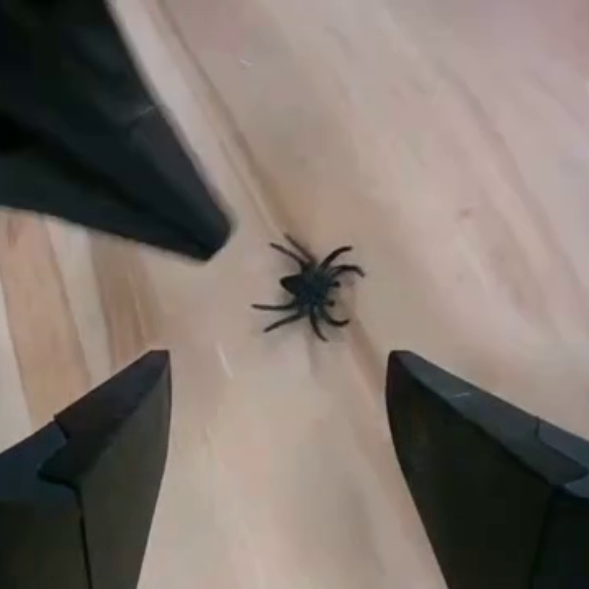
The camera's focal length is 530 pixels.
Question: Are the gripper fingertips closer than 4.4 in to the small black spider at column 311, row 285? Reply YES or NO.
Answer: YES

